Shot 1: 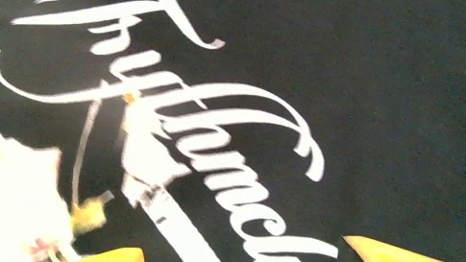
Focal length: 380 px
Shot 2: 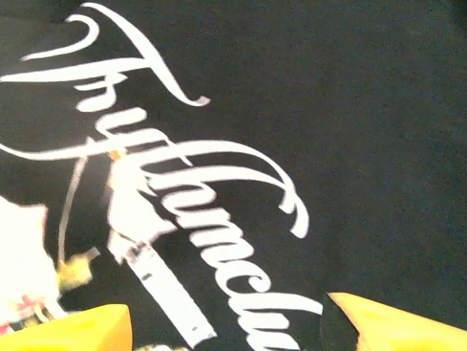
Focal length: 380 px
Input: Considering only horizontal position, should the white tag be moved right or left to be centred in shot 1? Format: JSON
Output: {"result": "right"}
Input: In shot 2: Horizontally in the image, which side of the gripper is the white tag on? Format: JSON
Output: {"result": "left"}
